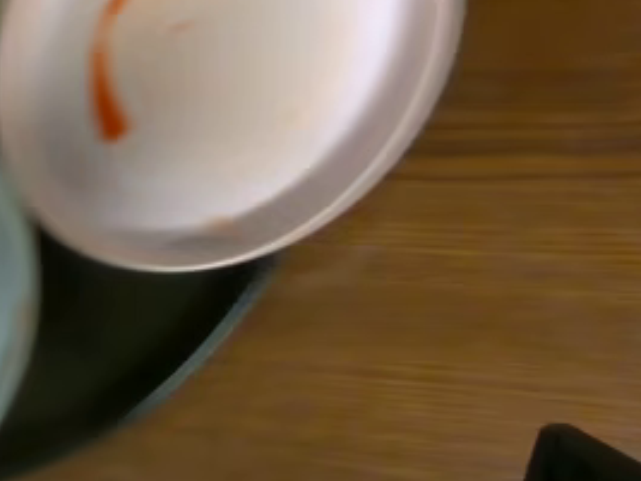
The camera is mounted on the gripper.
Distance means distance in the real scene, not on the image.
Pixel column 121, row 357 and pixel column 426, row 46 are 0.158 m apart.
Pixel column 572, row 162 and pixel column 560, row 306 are 0.051 m apart.
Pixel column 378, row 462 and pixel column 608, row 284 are 0.098 m apart.
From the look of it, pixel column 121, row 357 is 0.295 m from the camera.
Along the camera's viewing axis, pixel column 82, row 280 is 0.303 m out.
